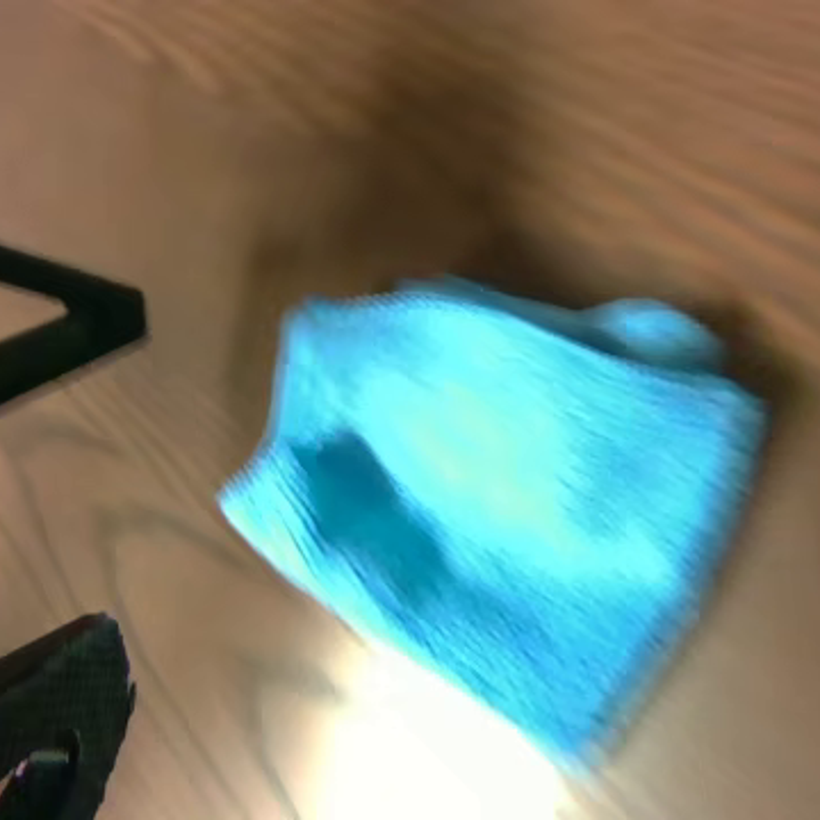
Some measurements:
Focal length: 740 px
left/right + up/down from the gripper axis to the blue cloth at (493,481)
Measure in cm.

0.6 centimetres right; 5.4 centimetres down

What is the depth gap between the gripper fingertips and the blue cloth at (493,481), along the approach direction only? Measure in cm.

~14.3 centimetres

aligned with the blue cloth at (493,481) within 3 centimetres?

No

